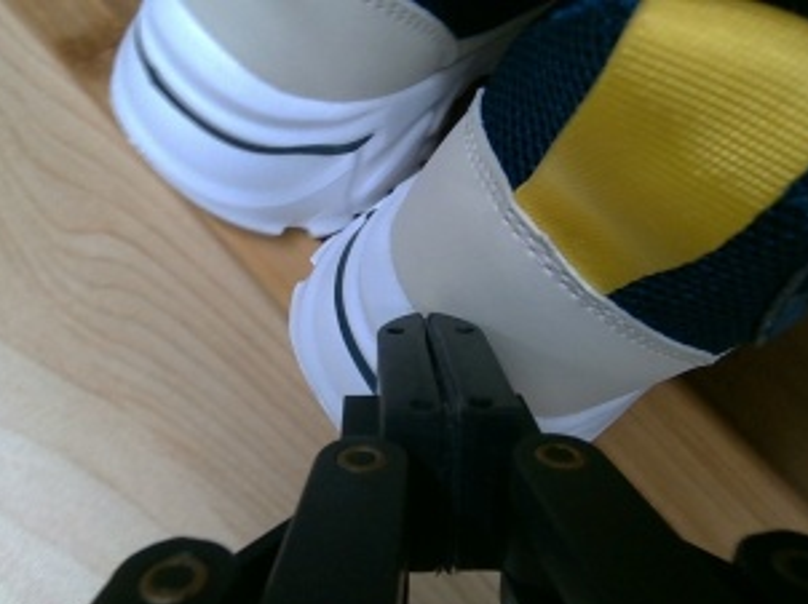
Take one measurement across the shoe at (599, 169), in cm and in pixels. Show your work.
Actual size ≈ 6.6 cm
Opposite edges: (525, 36), (708, 363)
Apparent size = sqrt((708 - 525)^2 + (363 - 36)^2) = 375 px
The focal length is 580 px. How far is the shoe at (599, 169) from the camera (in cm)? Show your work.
Distance = focal length * actual size / apparent size = 580 * 6.6 / 375 = 10.2 cm
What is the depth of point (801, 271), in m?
0.086
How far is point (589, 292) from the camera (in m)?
0.104
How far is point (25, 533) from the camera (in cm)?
13.1
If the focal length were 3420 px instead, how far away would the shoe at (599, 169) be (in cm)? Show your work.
Distance = focal length * actual size / apparent size = 3420 * 6.6 / 375 = 60.2 cm
